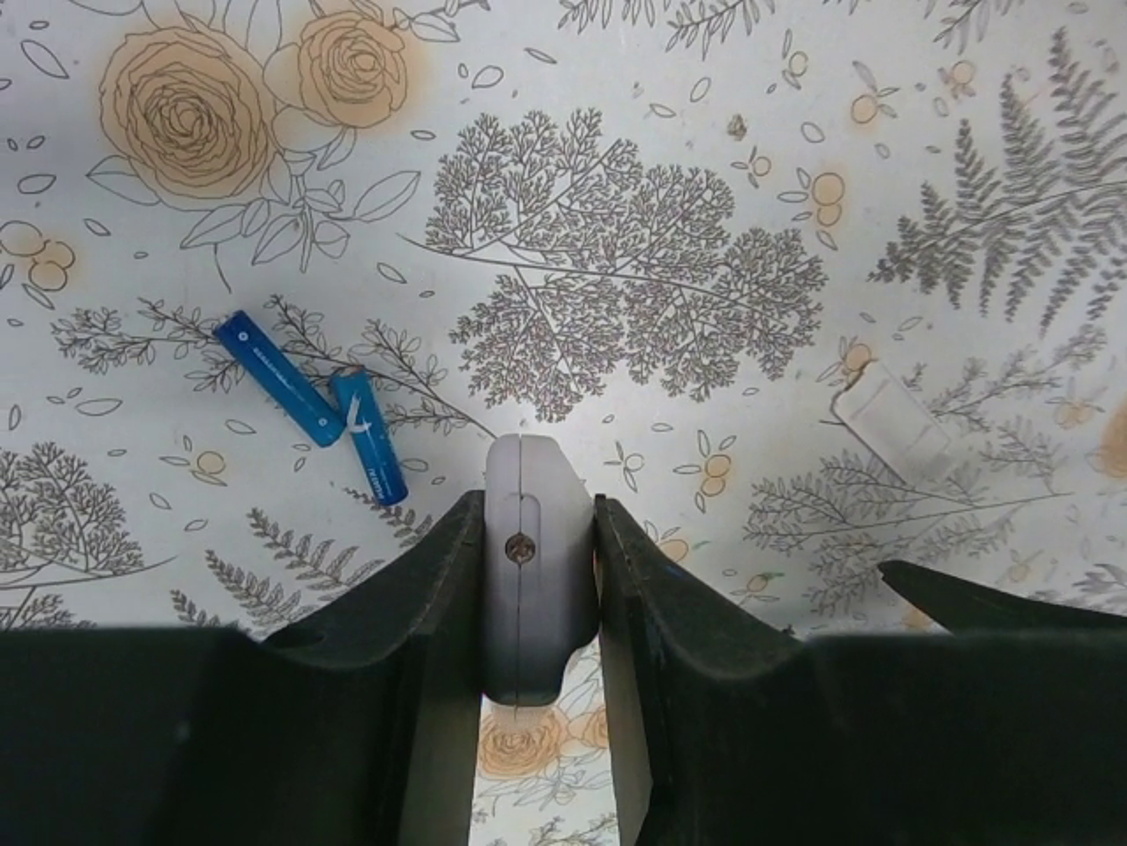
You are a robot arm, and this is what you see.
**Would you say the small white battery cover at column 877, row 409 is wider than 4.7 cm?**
No.

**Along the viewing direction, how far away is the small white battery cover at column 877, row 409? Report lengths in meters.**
Roughly 0.246 m.

